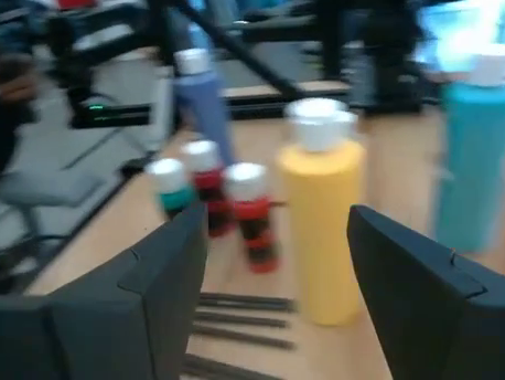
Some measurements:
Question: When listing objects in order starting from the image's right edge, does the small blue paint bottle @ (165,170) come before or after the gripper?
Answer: after

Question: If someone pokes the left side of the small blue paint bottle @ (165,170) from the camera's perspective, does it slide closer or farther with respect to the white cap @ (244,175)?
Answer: closer

